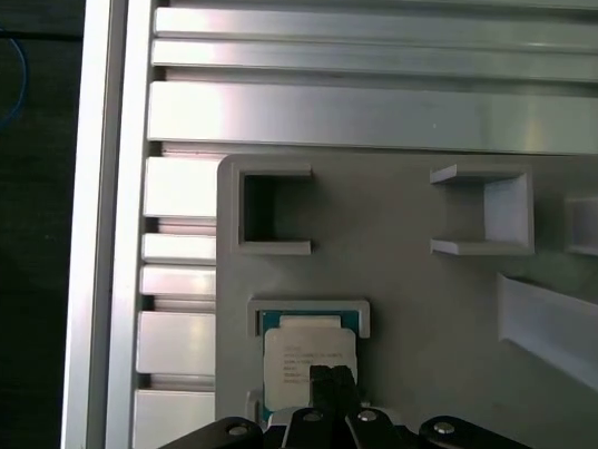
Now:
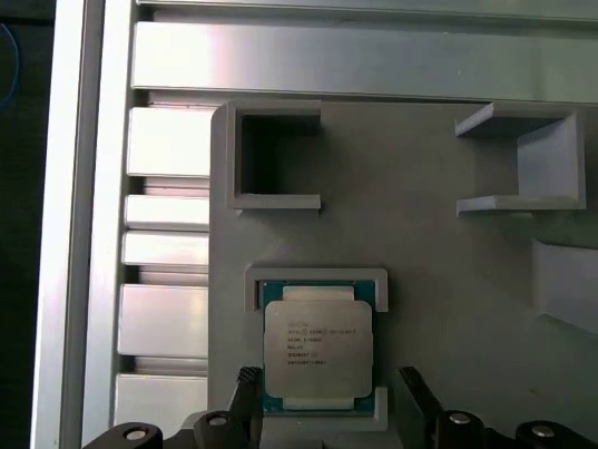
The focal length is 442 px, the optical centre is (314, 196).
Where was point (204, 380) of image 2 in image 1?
[211, 395]
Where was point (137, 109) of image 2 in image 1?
[153, 158]
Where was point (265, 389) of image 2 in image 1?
[264, 403]
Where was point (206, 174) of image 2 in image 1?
[213, 216]
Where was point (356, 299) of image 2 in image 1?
[343, 326]
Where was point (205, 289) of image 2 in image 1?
[213, 316]
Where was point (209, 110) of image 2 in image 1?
[216, 159]
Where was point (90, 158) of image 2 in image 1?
[112, 201]
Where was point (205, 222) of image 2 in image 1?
[212, 257]
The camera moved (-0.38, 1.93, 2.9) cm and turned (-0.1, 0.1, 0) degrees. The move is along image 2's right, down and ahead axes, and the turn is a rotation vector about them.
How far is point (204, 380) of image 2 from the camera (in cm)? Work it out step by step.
Same point in image 1: (211, 395)
Lens distortion: small
Without the rotation = (211, 395) rotated by (0.1, -0.1, 0) degrees = (210, 394)
Disparity in y = 394 - 380 = 14 px
Pixels from centre = 394 - 196 = 198 px
Depth = (focal length * move down - pixels from centre * move ahead) / disparity = (442 * 1.93 - 198 * 2.9) / 14 = (853.06 - 574.2) / 14 = 278.86 / 14 = 19.9 cm
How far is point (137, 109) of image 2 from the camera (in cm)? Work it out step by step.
Same point in image 1: (153, 158)
Lens distortion: small
Without the rotation = (153, 158) rotated by (0.1, -0.1, 0) degrees = (152, 157)
Disparity in y = 157 - 109 = 48 px
Pixels from centre = 157 - 196 = -39 px
Depth = (focal length * move down - pixels from centre * move ahead) / disparity = (442 * 1.93 - (-39) * 2.9) / 48 = (853.06 - (-113.1)) / 48 = 966.16 / 48 = 20.1 cm
